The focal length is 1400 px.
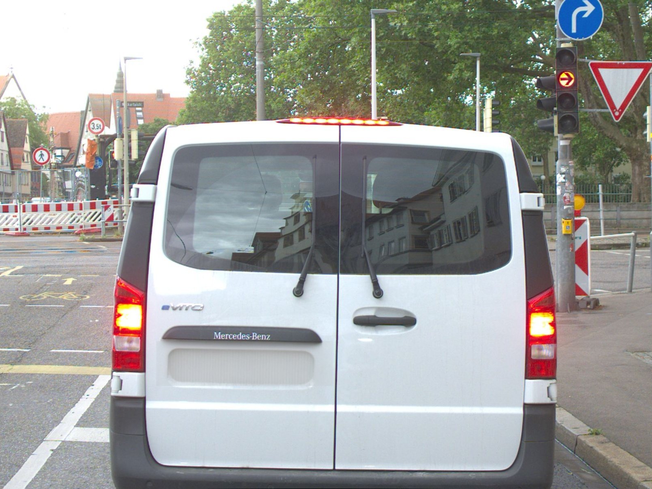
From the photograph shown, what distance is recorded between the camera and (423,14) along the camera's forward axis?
139 ft

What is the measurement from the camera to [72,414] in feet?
34.2

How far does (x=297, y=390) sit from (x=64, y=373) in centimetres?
807

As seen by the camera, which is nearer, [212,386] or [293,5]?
[212,386]

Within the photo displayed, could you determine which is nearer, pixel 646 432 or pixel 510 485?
pixel 510 485

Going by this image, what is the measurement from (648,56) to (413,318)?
43.7 meters

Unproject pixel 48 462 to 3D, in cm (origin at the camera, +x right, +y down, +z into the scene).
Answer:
(-170, 133, 854)

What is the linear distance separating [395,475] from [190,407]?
31.5 inches

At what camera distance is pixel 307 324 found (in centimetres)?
517

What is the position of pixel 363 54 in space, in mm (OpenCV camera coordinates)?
(1207, -6020, 44492)

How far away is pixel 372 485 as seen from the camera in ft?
17.0

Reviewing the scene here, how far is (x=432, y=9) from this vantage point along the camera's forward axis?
137 ft

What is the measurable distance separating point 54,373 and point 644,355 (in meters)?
6.01

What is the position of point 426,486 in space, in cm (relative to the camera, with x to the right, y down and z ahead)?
(37, 89, 519)

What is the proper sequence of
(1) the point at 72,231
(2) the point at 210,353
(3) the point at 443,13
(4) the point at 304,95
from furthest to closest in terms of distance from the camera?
1. (4) the point at 304,95
2. (3) the point at 443,13
3. (1) the point at 72,231
4. (2) the point at 210,353

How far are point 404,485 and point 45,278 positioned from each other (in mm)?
22402

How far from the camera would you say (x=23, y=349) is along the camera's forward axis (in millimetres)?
14600

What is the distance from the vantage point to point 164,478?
514 centimetres

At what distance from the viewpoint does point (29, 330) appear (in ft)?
54.4

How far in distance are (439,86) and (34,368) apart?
120 ft

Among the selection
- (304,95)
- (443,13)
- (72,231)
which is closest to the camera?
(72,231)

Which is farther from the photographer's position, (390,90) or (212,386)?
(390,90)

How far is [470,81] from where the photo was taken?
163 ft
